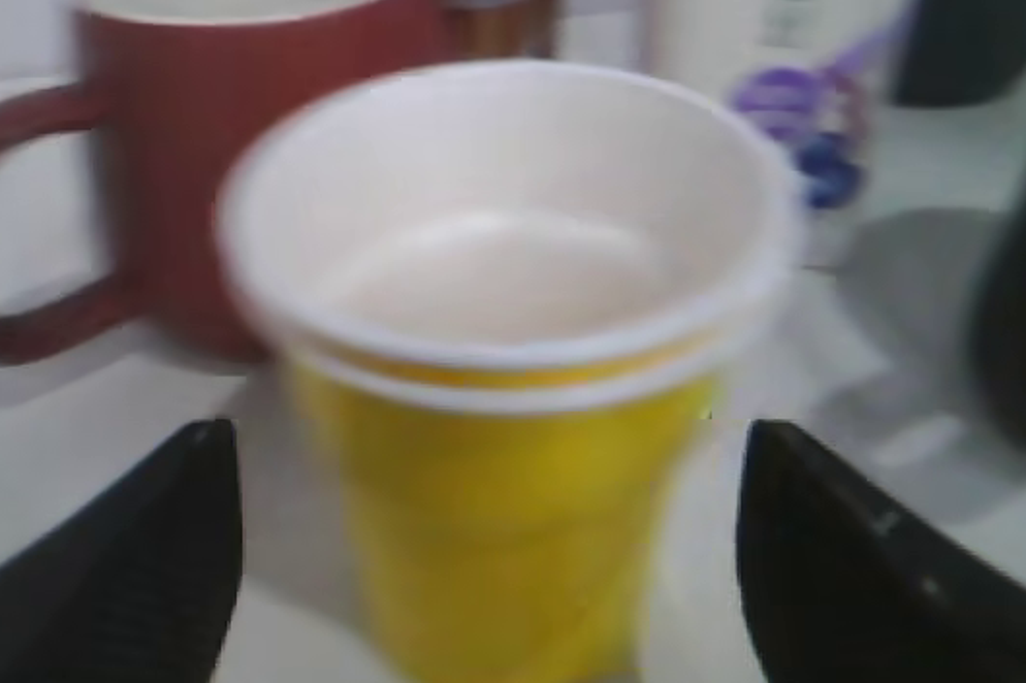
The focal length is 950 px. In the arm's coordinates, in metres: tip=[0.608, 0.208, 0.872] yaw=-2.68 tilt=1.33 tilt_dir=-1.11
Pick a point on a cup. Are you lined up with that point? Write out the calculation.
Cup: pixel (503, 383)
Going straight down, the gripper lands at: (481, 575)
Offset right in the picture ≈ 0.002 m
Offset up in the picture ≈ -0.007 m, ignoring height (the point only appears above the landing spot because of the viewpoint)
Picture right, in the arm's axes = (cos(yaw), sin(yaw)) = (cos(-2.68), sin(-2.68)) = (-0.895, -0.445)
Picture up, in the arm's axes = (-sin(yaw), cos(yaw)) = (0.445, -0.895)
Move = offset right × picture right + offset up × picture up = 0.002 × (-0.895, -0.445) + (-0.007) × (0.445, -0.895) = (-0.005, 0.005) m
Target = tip + move = (0.608, 0.208) + (-0.005, 0.005) = (0.603, 0.213) m
Length of the move = √((-0.005)² + 0.005²) = 0.007 m
Lined up (within 0.02 m)? 0.007 < 0.02, so yes
